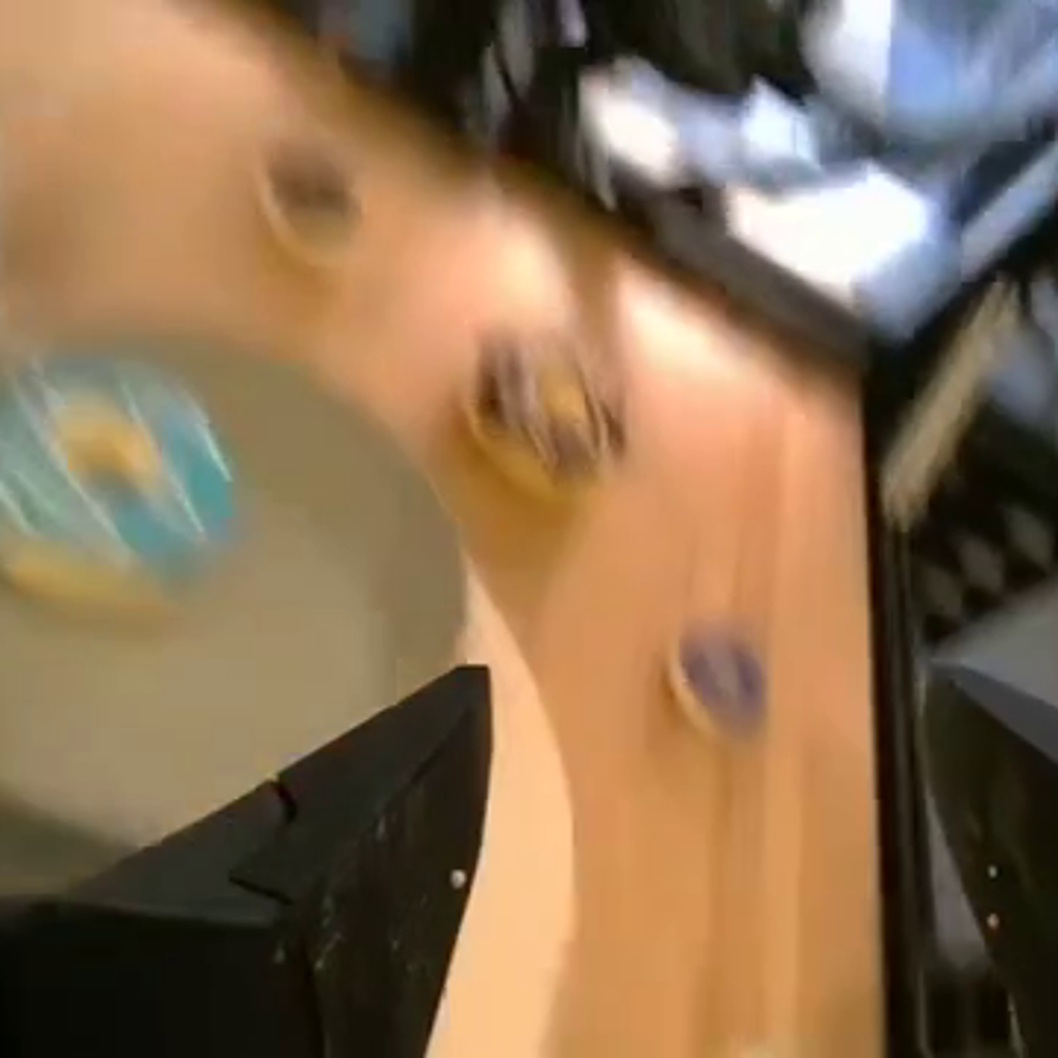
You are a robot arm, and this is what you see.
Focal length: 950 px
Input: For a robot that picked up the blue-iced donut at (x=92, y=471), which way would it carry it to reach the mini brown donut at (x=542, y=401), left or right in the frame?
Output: Right.
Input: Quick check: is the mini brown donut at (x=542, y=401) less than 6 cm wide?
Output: No.
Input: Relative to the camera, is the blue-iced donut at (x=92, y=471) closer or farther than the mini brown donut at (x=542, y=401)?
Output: Closer.
